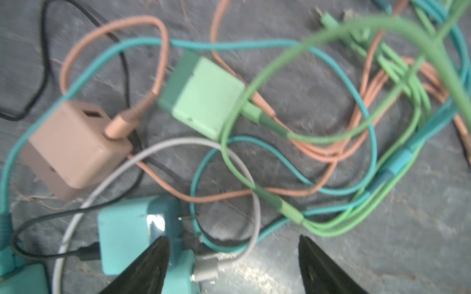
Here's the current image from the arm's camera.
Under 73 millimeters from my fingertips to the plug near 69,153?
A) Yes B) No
B)

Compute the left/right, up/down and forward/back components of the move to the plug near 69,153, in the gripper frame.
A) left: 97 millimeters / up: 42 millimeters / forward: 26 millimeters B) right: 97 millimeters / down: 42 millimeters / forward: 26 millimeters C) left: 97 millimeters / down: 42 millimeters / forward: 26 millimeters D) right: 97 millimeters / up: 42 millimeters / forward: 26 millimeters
A)

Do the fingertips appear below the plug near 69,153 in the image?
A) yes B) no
A)

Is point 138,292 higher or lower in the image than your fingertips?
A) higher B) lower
B)

